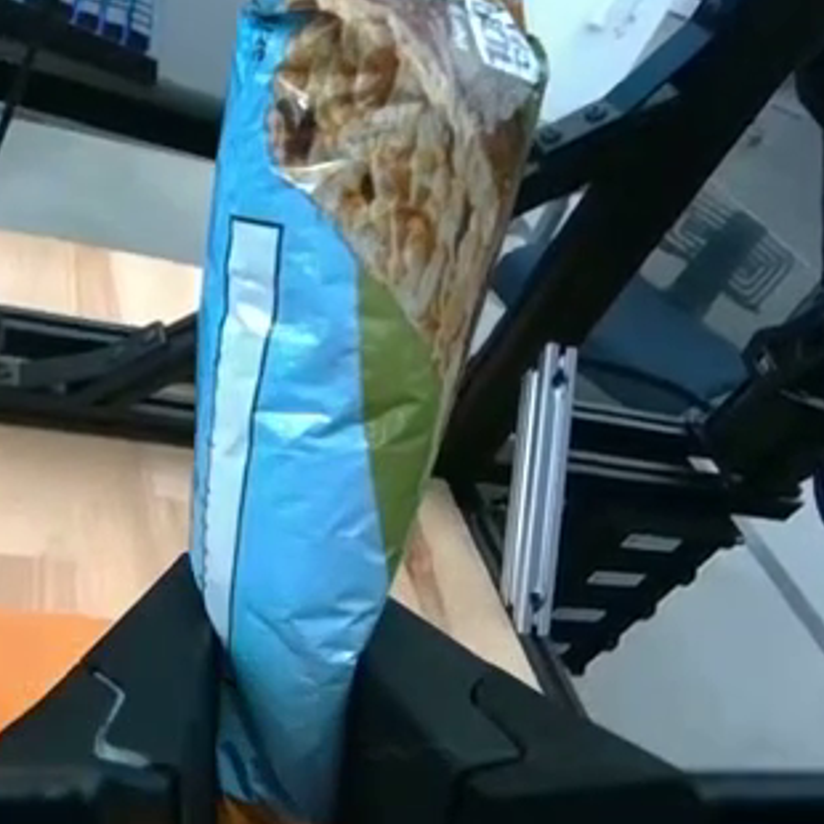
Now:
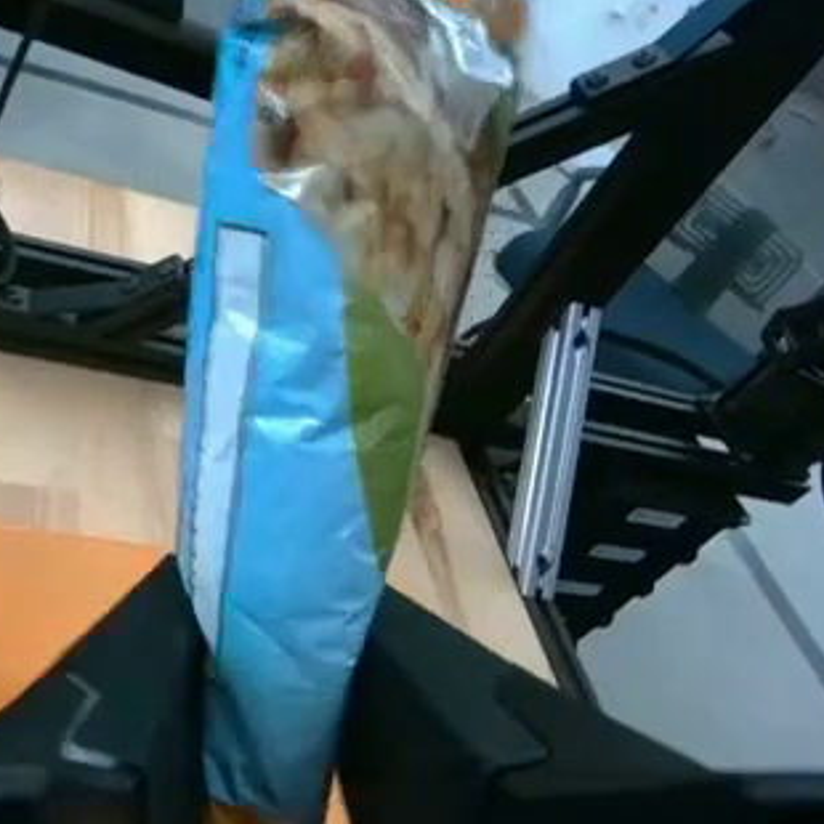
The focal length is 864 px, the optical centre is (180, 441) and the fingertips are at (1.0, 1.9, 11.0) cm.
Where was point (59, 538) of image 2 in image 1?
[53, 617]
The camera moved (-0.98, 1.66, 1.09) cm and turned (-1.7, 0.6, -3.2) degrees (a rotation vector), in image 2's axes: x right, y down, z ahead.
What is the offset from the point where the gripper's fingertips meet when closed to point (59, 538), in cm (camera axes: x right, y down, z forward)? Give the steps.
In image 1: (53, 617)
Lens distortion: small
Without the rotation = (53, 617) rotated by (1.7, -0.6, 3.2) degrees = (36, 583)
Parallax in y = 583 - 538 = 45 px
Pixels from centre = 583 - 441 = 142 px
Depth = (focal length * move down - pixels from centre * move ahead) / parallax = (864 * 1.66 - 142 * 1.09) / 45 = (1434.24 - 154.78) / 45 = 1279.46 / 45 = 28.4 cm
Right of the camera = (x - centre x) * depth / focal length = (59 - 180) * 28.4 / 864 = -4.0 cm
Down from the camera = (y - centre y) * depth / focal length = (538 - 441) * 28.4 / 864 = 3.2 cm
From the fingertips = (right, down, depth) - fingertips = (-4.0, 3.2, 28.4) - (1.0, 1.9, 11.0) = (-5.0, 1.3, 17.4) cm
Is that point where the fingertips would close? no
